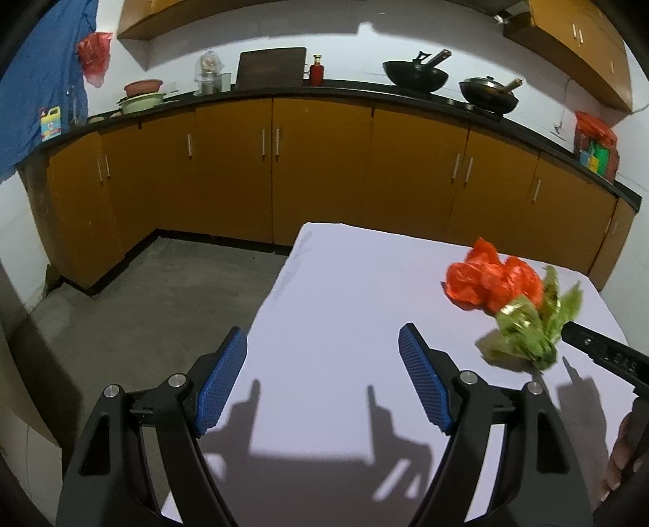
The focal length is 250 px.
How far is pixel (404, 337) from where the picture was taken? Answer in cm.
around 10.6 cm
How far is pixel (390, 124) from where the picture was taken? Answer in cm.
around 80.1 cm
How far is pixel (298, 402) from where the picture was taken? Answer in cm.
around 16.0 cm
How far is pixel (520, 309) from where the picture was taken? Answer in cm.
around 17.6 cm
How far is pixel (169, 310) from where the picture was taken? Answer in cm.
around 89.7 cm
